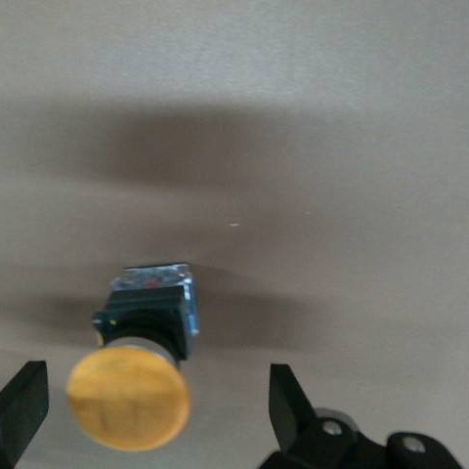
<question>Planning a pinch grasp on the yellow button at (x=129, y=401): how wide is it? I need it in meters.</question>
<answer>Somewhere near 0.038 m.</answer>
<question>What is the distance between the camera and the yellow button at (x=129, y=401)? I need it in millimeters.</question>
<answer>It's about 118 mm away.</answer>
